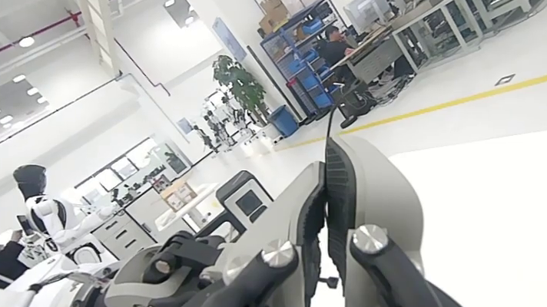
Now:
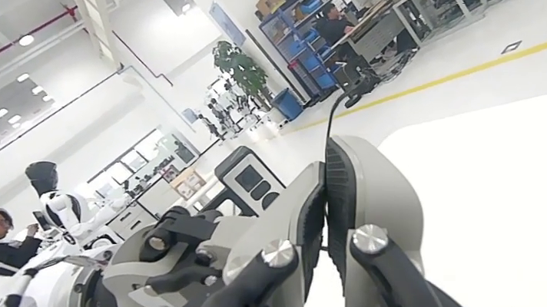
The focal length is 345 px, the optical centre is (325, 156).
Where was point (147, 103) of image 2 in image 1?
[143, 112]
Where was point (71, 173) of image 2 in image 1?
[59, 177]
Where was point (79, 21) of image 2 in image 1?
[81, 26]
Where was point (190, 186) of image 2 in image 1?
[181, 197]
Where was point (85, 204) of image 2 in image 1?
[71, 210]
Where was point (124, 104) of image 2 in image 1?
[120, 111]
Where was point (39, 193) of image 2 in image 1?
[25, 197]
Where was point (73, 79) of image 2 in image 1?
[70, 83]
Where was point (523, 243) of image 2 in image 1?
[511, 276]
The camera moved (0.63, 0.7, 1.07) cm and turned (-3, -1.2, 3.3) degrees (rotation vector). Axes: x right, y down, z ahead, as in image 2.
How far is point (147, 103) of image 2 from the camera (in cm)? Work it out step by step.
Same point in image 1: (143, 112)
Lens distortion: small
Corrected for the turn = (143, 112) rotated by (3, 1.2, -3.3) degrees = (148, 104)
Disparity in x = 148 - 147 = 1 px, too small to triangulate
Depth by eye ≈ 649.2 cm
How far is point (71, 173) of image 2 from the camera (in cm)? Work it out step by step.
Same point in image 1: (59, 177)
Lens distortion: small
Corrected for the turn = (59, 177) rotated by (3, 1.2, -3.3) degrees = (72, 174)
Disparity in x = 72 - 71 = 1 px, too small to triangulate
Depth by eye ≈ 590.3 cm
